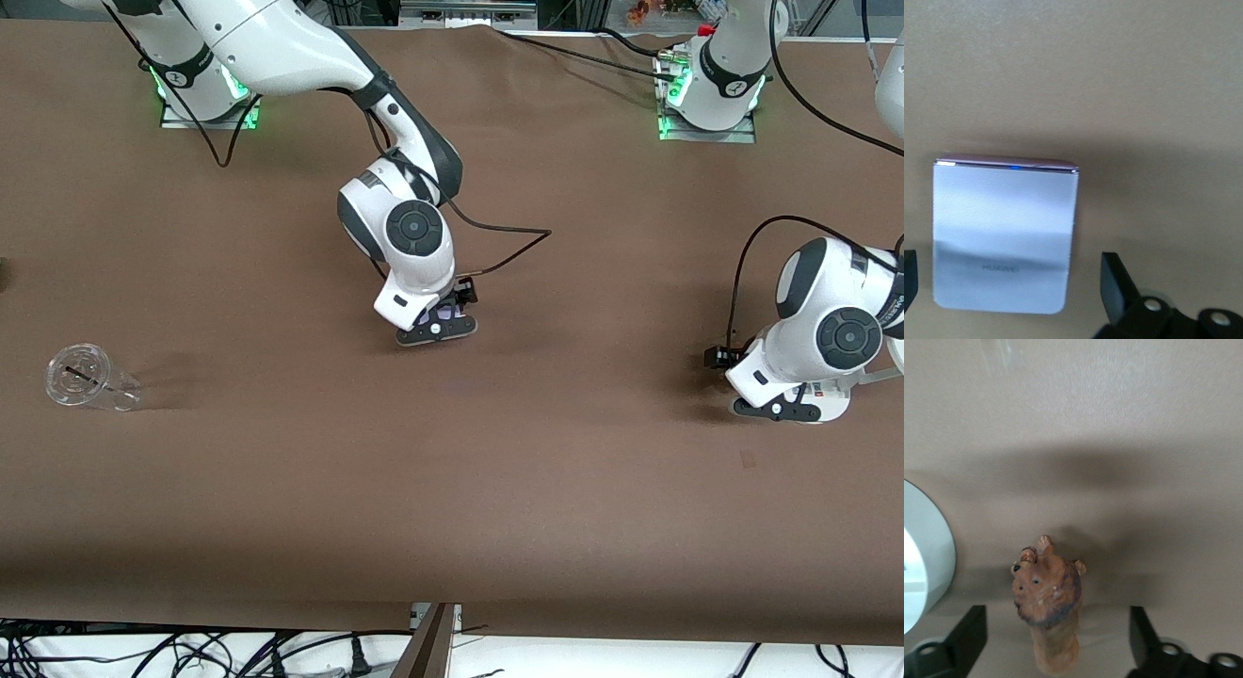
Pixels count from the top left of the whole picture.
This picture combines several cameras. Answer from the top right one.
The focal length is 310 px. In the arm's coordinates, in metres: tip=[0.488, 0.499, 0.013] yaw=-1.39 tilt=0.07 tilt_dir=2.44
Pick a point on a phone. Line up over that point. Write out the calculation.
Phone: pixel (1004, 234)
Spot straight below the gripper: (1012, 259)
Error right in the image ≈ -0.004 m
Error up in the image ≈ 0.015 m
Image right, in the arm's axes = (cos(yaw), sin(yaw)) = (cos(-1.39), sin(-1.39)) = (0.180, -0.984)
Image up, in the arm's axes = (-sin(yaw), cos(yaw)) = (0.984, 0.180)
Move = error right × image right + error up × image up = -0.004 × (0.180, -0.984) + 0.015 × (0.984, 0.180) = (0.014, 0.007) m
Target = tip + move = (0.488, 0.499) + (0.014, 0.007) = (0.502, 0.506) m
Distance to move = √(0.014² + 0.007²) = 0.016 m
Lined up before moving (within 0.02 m)? 0.016 < 0.02, so yes
